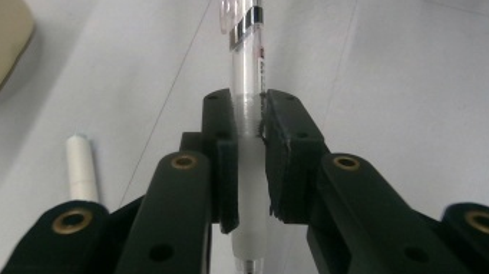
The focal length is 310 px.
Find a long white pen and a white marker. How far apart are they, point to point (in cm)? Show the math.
Long white pen: at (240, 3), depth ≈ 9.7 cm
White marker: at (82, 171), depth ≈ 16.5 cm
Gap in the image plane ≈ 9.9 cm
Depth gap = 16.5 − 9.7 = 6.8 cm
Straight-line distance = √(gap in the image plane² + depth gap²) = √(9.9² + 6.8²) = 12.0 cm
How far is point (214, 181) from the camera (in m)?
0.09
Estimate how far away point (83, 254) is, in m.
0.06
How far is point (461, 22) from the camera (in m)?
0.20
